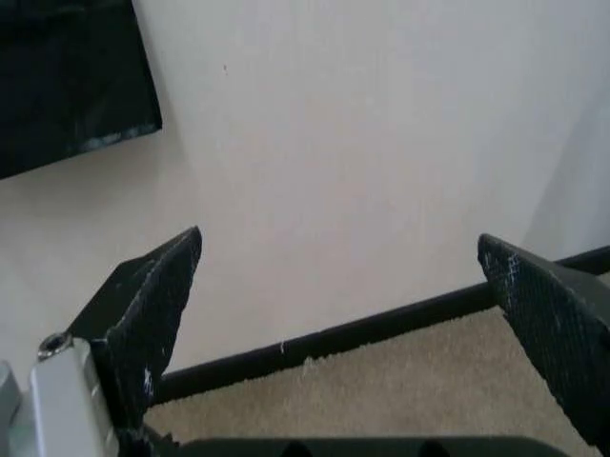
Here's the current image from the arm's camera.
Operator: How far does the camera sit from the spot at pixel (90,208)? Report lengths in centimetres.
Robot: Close to 46.1 cm.
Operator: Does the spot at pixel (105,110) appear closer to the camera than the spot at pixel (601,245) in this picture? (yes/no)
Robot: yes
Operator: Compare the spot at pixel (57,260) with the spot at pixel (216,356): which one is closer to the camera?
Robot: Going with the spot at pixel (57,260).
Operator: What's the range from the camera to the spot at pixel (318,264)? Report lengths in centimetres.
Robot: Depth: 55.5 cm.
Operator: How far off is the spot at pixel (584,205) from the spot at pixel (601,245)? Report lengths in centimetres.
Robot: It comes to 11.2 cm.
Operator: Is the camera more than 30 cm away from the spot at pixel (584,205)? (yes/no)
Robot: yes
